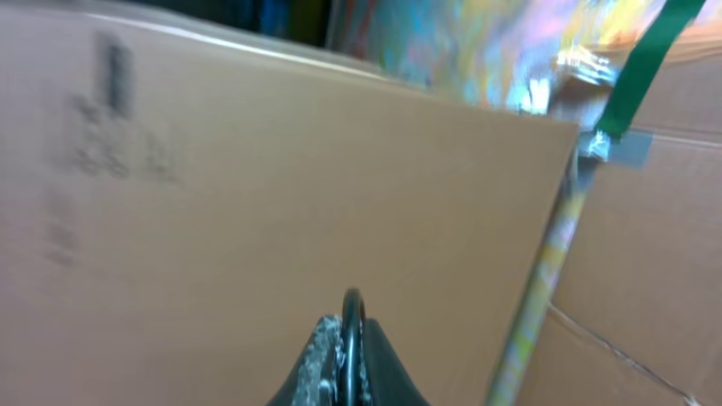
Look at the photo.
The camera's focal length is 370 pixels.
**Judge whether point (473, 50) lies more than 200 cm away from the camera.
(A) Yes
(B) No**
B

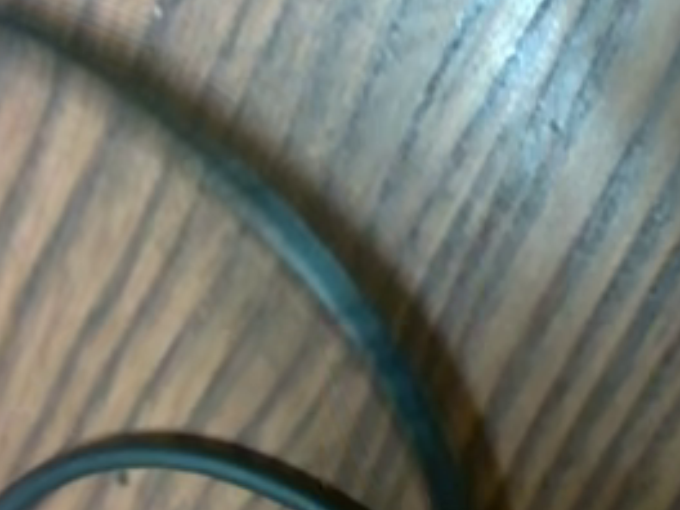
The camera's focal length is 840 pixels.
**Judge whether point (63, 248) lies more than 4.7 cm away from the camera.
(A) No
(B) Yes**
B

